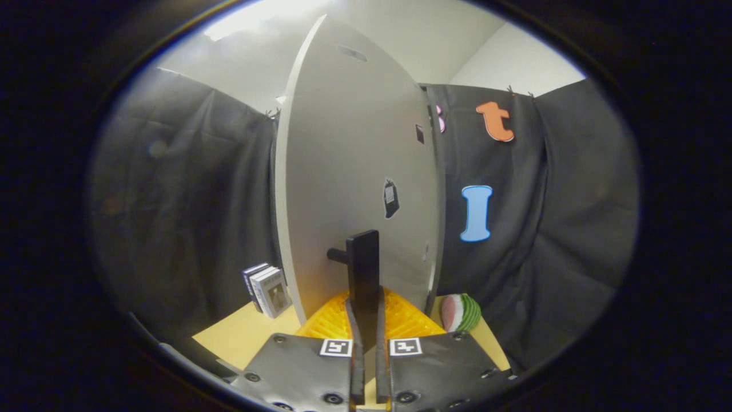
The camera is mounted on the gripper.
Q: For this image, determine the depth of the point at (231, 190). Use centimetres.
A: About 74.0 centimetres.
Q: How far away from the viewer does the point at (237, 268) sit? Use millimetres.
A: It's roughly 741 millimetres from the lens.
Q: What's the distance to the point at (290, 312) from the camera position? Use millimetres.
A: 685 millimetres or so.
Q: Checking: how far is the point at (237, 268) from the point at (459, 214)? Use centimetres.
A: About 112.6 centimetres apart.
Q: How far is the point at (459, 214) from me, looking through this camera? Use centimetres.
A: Roughly 78.5 centimetres.
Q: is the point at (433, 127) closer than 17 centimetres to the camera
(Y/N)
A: N.
